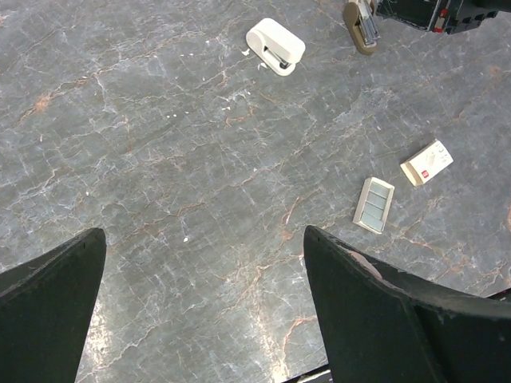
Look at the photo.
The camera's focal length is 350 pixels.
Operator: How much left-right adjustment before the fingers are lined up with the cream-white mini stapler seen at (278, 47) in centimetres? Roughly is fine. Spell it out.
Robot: Right: eight centimetres.
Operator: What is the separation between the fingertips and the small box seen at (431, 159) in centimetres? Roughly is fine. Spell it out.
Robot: Thirty-seven centimetres.
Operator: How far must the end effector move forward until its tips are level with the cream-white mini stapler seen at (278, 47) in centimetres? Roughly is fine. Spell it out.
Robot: Twenty-eight centimetres.
